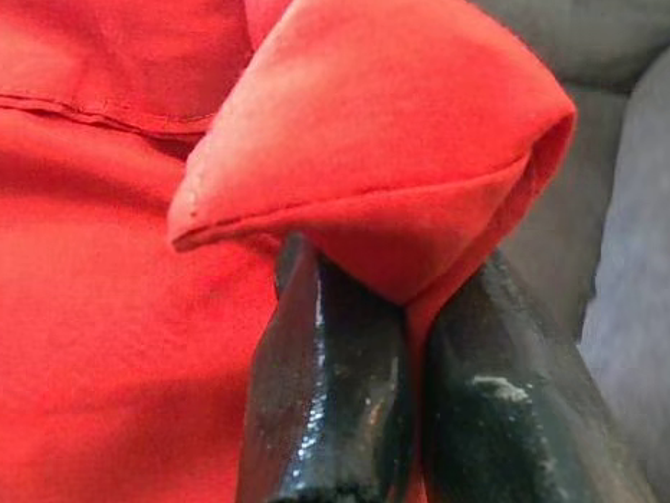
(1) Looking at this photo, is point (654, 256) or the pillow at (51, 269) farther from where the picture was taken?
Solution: point (654, 256)
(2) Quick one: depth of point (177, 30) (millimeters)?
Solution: 107 millimeters
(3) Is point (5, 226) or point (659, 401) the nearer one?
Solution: point (5, 226)
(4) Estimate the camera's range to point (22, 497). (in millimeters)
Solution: 88 millimeters
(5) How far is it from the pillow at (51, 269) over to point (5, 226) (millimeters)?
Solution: 14 millimeters
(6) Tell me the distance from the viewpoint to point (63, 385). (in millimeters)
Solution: 90 millimeters
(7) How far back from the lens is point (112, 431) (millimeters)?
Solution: 89 millimeters
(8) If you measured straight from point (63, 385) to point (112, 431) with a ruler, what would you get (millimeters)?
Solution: 11 millimeters
